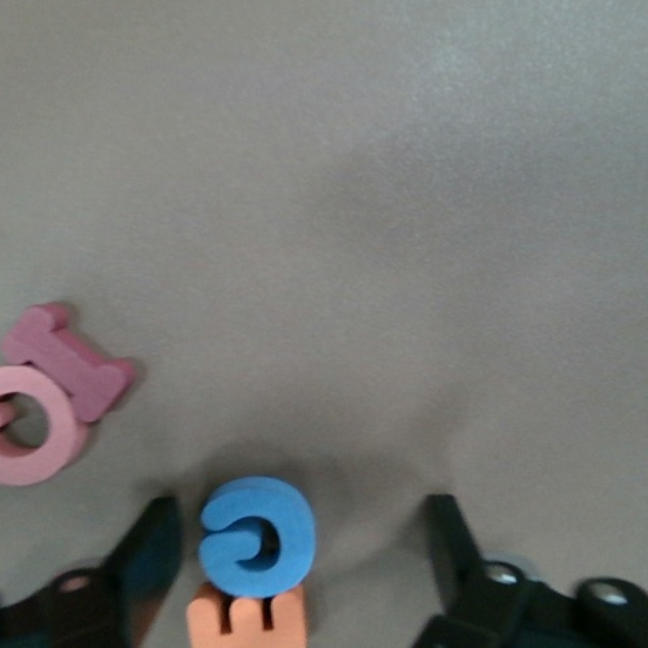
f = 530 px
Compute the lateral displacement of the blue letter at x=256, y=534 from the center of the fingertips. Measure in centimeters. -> Left by 1.1 cm.
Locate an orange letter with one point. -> x=245, y=621
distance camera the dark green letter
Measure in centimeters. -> No dark green letter in view.
